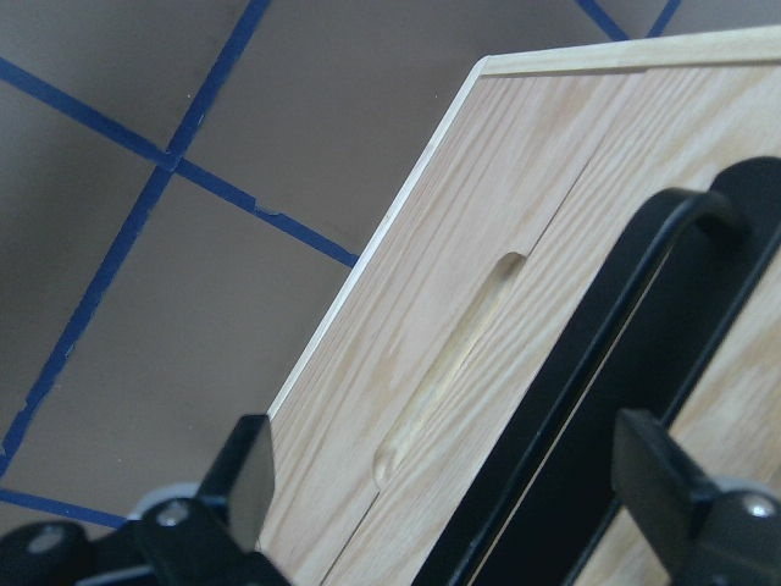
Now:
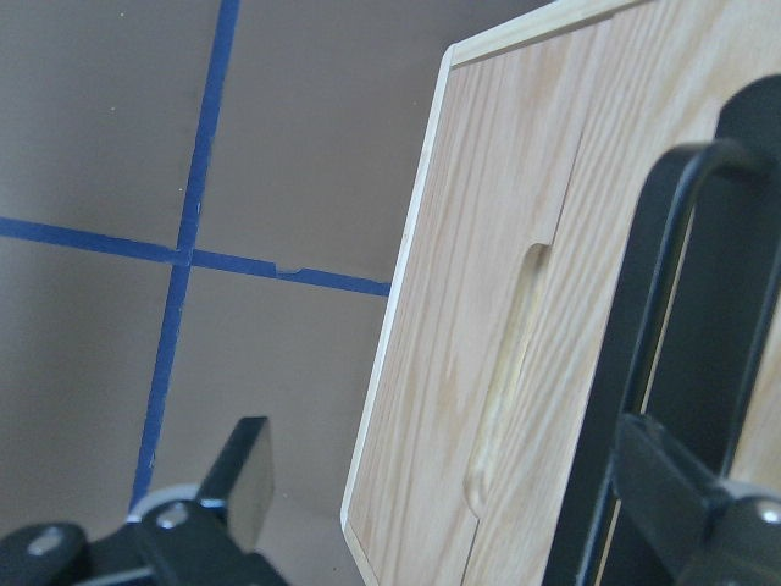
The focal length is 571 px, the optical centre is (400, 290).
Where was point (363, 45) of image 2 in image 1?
[407, 25]
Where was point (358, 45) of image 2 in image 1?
[402, 23]
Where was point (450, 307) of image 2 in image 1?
[412, 291]
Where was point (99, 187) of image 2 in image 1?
[110, 64]
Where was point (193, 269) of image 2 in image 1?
[175, 176]
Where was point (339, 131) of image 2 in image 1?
[359, 96]
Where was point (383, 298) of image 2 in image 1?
[347, 268]
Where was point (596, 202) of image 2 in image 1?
[581, 227]
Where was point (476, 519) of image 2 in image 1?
[377, 491]
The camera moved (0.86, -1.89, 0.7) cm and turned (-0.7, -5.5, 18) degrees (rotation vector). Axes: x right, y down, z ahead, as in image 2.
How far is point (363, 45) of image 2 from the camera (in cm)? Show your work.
Match in image 1: (407, 25)
Lens distortion: small
With the camera's turn undone = (407, 25) rotated by (0.7, 5.5, -18) degrees = (377, 19)
Parallax in y = 19 - 45 = -26 px
Pixels from centre = 19 - 290 = -271 px
Depth = (focal length · move down - pixels from centre · move ahead) / parallax = (571 · (-1.89) - (-271) · 0.7) / (-26) = (-1079.19 - (-189.7)) / (-26) = -889.49 / (-26) = 34.2 cm
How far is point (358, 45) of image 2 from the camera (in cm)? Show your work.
Match in image 1: (402, 23)
Lens distortion: small
With the camera's turn undone = (402, 23) rotated by (0.7, 5.5, -18) degrees = (372, 19)
Parallax in y = 19 - 45 = -26 px
Pixels from centre = 19 - 290 = -271 px
Depth = (focal length · move down - pixels from centre · move ahead) / parallax = (571 · (-1.89) - (-271) · 0.7) / (-26) = (-1079.19 - (-189.7)) / (-26) = -889.49 / (-26) = 34.2 cm
